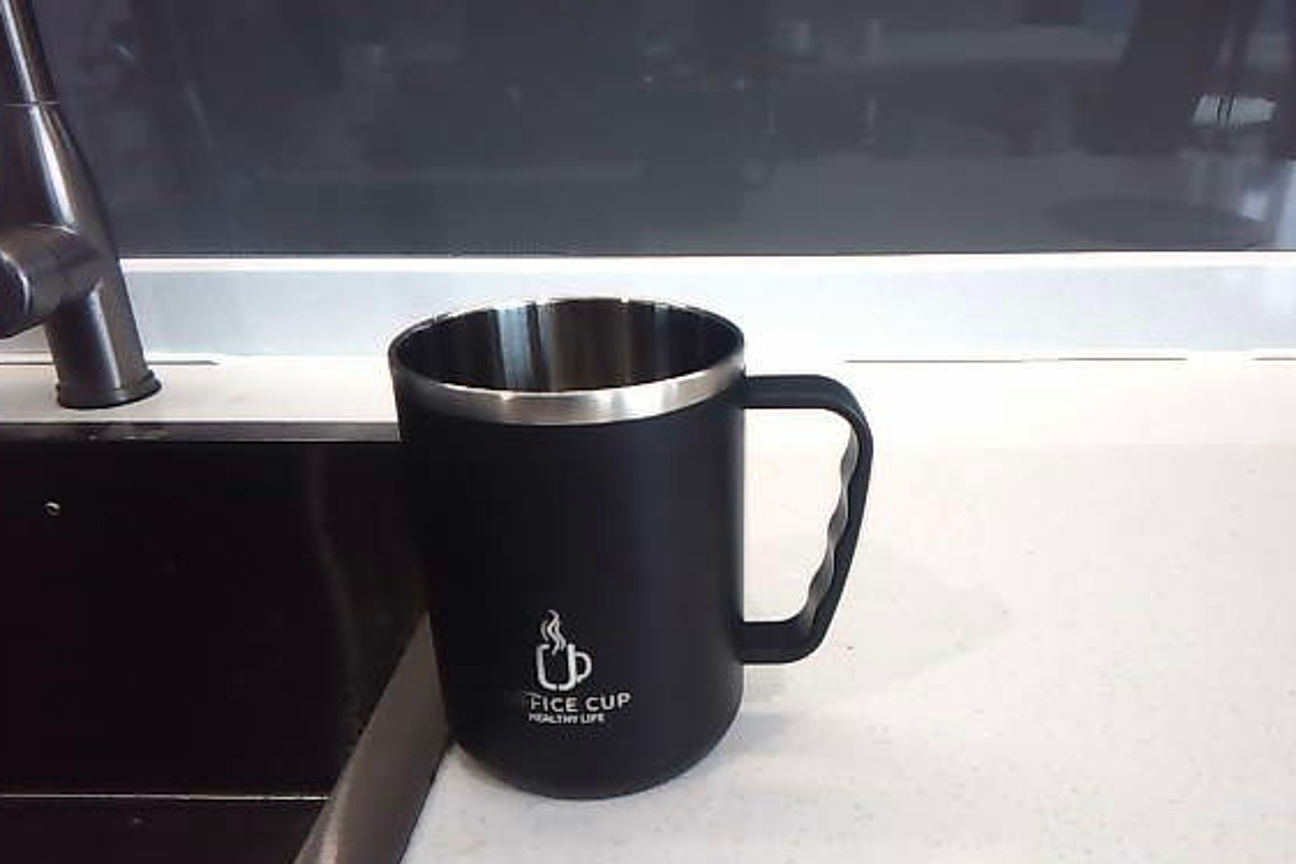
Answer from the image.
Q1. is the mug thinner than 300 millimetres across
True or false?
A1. True.

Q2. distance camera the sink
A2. Approx. 502 millimetres.

